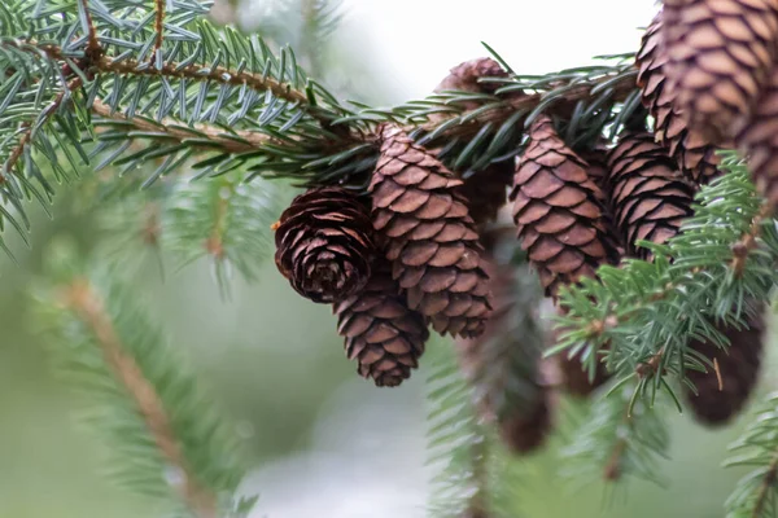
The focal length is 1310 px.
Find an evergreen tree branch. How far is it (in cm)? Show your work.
Position in the image: (139, 394)
Endpoints: (48, 251), (222, 516)
Apparent span = √((222 - 48)² + (516 - 251)²) = 317 px
Actual span ≈ 9.6 cm
Distance = focal length × actual span / apparent span = 1310 × 9.6 / 317 = 39.7 cm
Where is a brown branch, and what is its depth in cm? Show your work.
Position in the image: (187, 134)
Endpoints: (92, 110), (278, 143)
Apparent span = √((278 - 92)² + (143 - 110)²) = 189 px
Actual span ≈ 4.3 cm
Distance = focal length × actual span / apparent span = 1310 × 4.3 / 189 = 29.8 cm
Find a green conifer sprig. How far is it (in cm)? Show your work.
Position in the image: (677, 288)
Endpoints: (586, 368), (763, 213)
Apparent span = √((763 - 586)² + (368 - 213)²) = 235 px
Actual span ≈ 4.5 cm
Distance = focal length × actual span / apparent span = 1310 × 4.5 / 235 = 25.1 cm
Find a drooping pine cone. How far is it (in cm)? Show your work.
Position in the image: (429, 237)
Endpoints: (385, 126), (468, 336)
Apparent span = √((468 - 385)² + (336 - 126)²) = 226 px
Actual span ≈ 4.9 cm
Distance = focal length × actual span / apparent span = 1310 × 4.9 / 226 = 28.4 cm
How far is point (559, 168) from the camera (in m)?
0.281
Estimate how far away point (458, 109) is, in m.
0.302
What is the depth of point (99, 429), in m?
0.393
